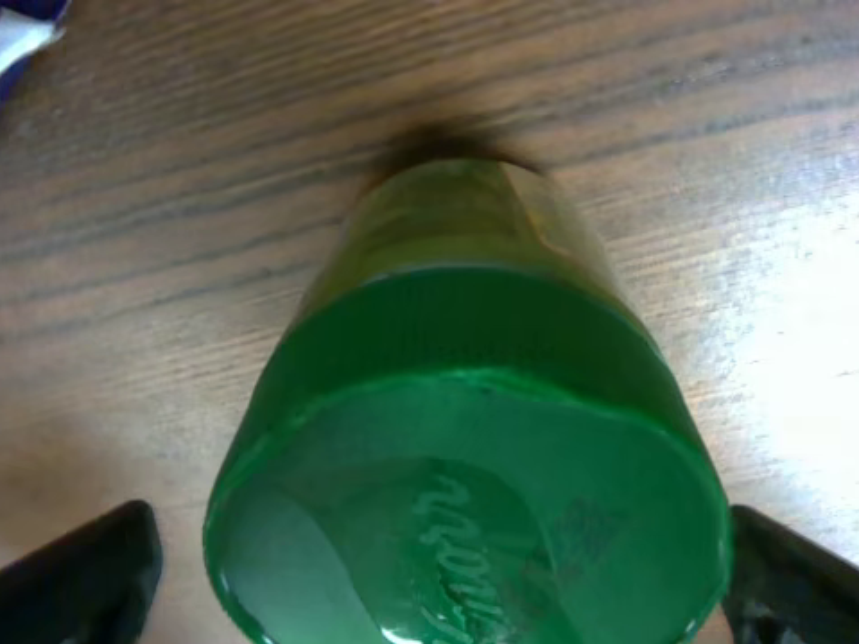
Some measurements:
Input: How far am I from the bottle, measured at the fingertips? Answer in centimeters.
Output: 3 cm
